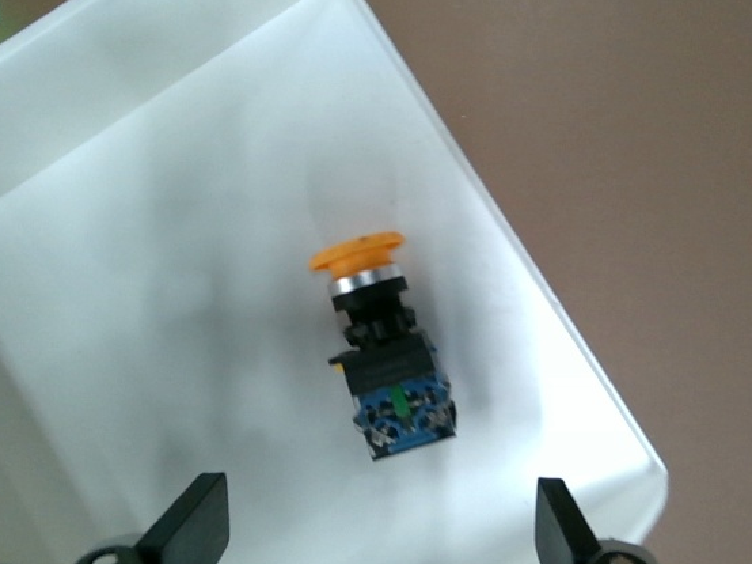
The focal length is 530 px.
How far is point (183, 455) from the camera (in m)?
0.230
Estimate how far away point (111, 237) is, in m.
0.235
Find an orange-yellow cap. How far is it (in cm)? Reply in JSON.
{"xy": [368, 252], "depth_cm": 19.7}
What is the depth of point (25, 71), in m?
0.191
